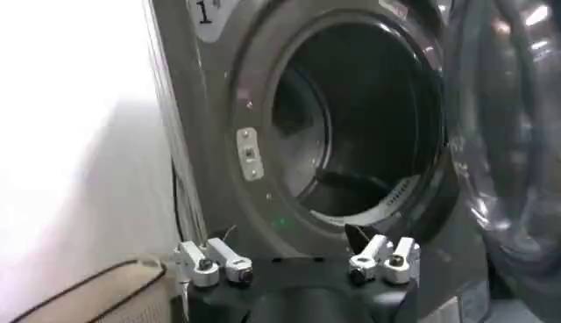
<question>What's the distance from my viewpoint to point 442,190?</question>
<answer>around 650 mm</answer>
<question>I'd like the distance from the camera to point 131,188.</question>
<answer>around 1217 mm</answer>
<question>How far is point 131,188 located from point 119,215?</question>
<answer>around 122 mm</answer>
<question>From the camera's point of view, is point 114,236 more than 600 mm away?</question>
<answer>yes</answer>
